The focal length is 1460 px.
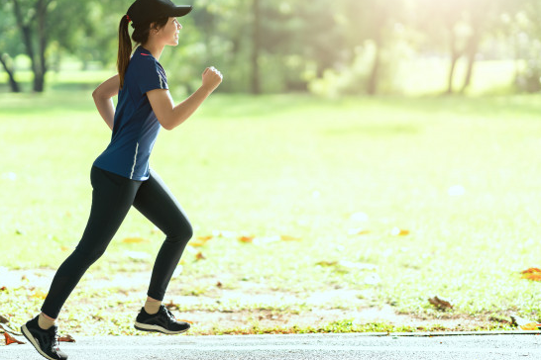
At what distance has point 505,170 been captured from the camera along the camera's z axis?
23.6m

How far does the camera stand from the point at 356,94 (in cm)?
7128

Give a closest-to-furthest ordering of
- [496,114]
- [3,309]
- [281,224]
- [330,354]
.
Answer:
1. [330,354]
2. [3,309]
3. [281,224]
4. [496,114]

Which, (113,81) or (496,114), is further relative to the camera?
(496,114)

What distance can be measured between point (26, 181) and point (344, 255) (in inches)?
394

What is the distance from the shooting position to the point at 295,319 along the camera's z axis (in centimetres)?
908

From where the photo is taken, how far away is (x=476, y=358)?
729 cm

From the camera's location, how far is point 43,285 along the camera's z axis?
10.6 meters

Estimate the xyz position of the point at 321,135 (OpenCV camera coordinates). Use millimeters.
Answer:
(1229, -1086, 35198)

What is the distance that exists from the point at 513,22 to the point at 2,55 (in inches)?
1117

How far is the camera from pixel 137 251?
512 inches

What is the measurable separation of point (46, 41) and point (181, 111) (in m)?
70.6

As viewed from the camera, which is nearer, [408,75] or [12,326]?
[12,326]

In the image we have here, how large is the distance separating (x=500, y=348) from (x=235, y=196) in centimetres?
1264

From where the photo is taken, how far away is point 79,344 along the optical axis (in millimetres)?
7790

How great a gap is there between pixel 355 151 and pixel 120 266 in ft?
58.1

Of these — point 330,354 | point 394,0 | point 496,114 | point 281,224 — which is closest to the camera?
point 330,354

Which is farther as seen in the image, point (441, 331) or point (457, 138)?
point (457, 138)

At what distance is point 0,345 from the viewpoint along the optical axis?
305 inches

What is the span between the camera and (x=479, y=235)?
13989 millimetres

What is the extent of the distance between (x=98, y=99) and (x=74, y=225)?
7.93 m

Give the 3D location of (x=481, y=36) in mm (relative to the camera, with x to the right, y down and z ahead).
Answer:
(10400, -7121, 72174)

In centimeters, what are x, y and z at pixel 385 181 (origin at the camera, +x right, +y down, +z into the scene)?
(176, 2, 2228)
